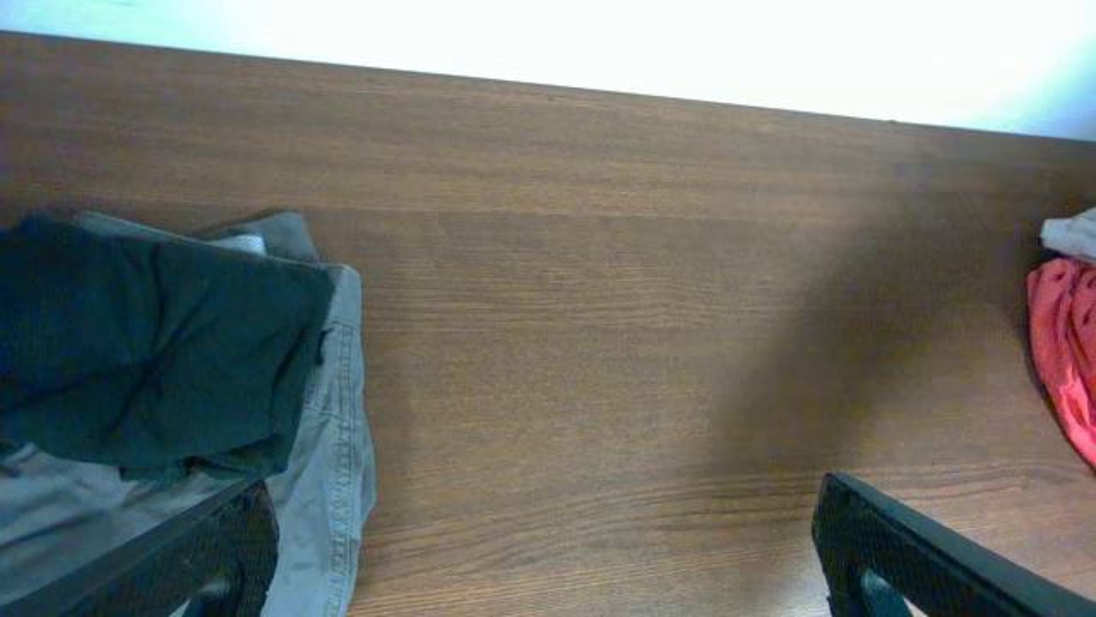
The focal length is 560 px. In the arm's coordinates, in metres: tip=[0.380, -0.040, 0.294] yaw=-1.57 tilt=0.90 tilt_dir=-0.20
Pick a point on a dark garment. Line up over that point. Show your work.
Dark garment: pixel (161, 331)
Going straight down, the gripper lands at: (433, 542)
Offset right in the image ≈ -0.159 m
Offset up in the image ≈ 0.100 m
Image right, in the arm's axes = (cos(yaw), sin(yaw)) = (cos(-1.57), sin(-1.57)) = (0.001, -1.000)
Image up, in the arm's axes = (-sin(yaw), cos(yaw)) = (1.000, 0.001)
Move = offset right * image right + offset up * image up = -0.159 * (0.001, -1.000) + 0.100 * (1.000, 0.001) = (0.100, 0.159) m
Goal = tip + move = (0.380, -0.040) + (0.100, 0.159) = (0.480, 0.119) m
Length of the move = sqrt(0.100^2 + 0.159^2) = 0.188 m
Lined up to begin with (within 0.02 m)? 0.188 >= 0.02, so no
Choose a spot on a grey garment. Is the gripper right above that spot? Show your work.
Grey garment: pixel (71, 508)
Going straight down, the gripper lands at: (433, 542)
Offset right in the image ≈ -0.191 m
Offset up in the image ≈ 0.012 m
Image right, in the arm's axes = (cos(yaw), sin(yaw)) = (cos(-1.57), sin(-1.57)) = (0.001, -1.000)
Image up, in the arm's axes = (-sin(yaw), cos(yaw)) = (1.000, 0.001)
Move = offset right * image right + offset up * image up = -0.191 * (0.001, -1.000) + 0.012 * (1.000, 0.001) = (0.012, 0.191) m
Goal = tip + move = (0.380, -0.040) + (0.012, 0.191) = (0.392, 0.151) m
Length of the move = sqrt(0.012^2 + 0.191^2) = 0.191 m
Lined up (within 0.02 m)? 0.191 >= 0.02, so no
